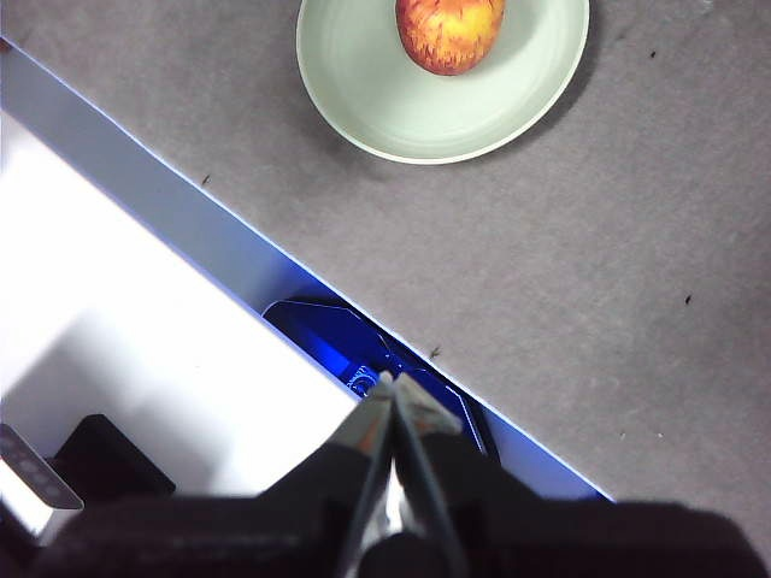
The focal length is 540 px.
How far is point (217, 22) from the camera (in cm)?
43.4
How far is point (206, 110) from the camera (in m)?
0.43
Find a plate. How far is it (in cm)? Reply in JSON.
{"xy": [410, 108], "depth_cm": 39.3}
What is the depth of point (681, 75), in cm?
36.1
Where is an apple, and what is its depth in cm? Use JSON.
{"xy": [451, 31], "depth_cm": 33.0}
